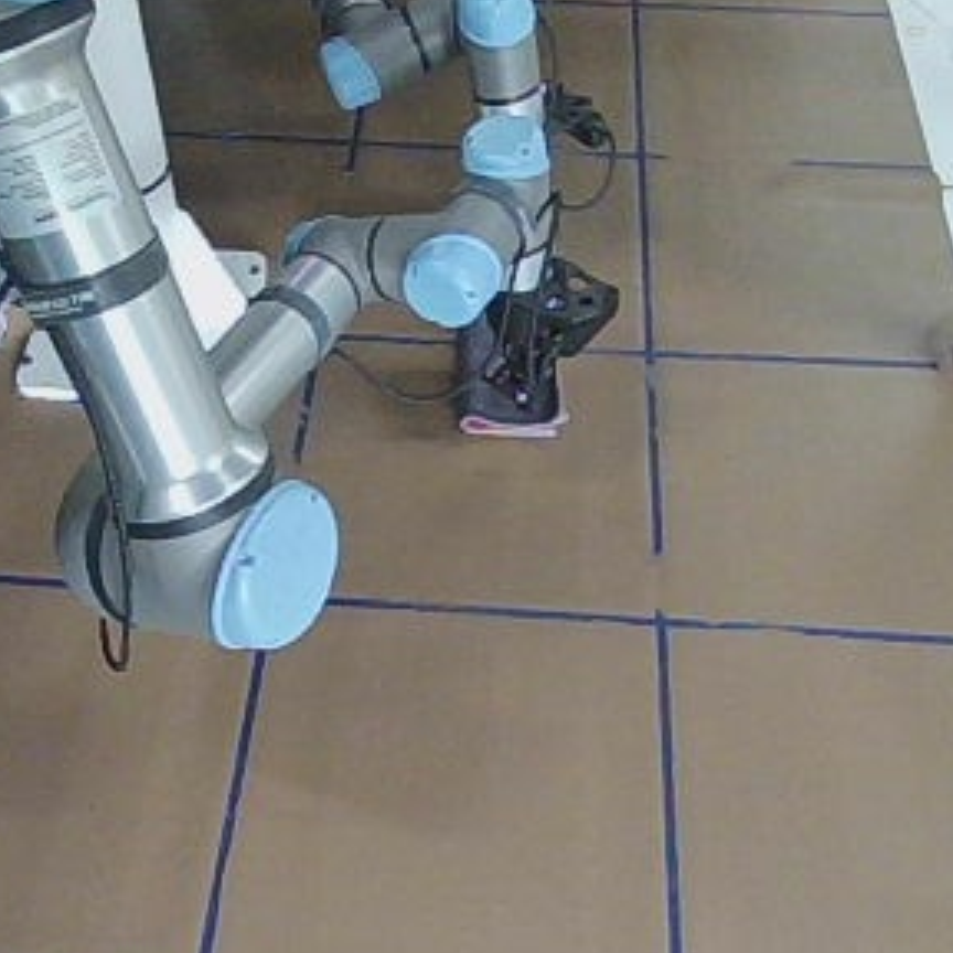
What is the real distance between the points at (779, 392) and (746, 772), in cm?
51.6
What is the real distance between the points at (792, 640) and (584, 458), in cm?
31.2
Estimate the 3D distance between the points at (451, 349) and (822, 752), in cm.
64.9
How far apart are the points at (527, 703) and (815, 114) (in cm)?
110.5
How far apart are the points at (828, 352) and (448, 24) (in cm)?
57.8
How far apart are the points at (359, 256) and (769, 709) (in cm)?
57.2
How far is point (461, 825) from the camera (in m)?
1.101
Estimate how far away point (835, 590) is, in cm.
126.2
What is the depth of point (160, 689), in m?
1.186
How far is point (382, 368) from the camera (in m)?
1.445
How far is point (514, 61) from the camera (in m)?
1.277
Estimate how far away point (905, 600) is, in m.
1.256
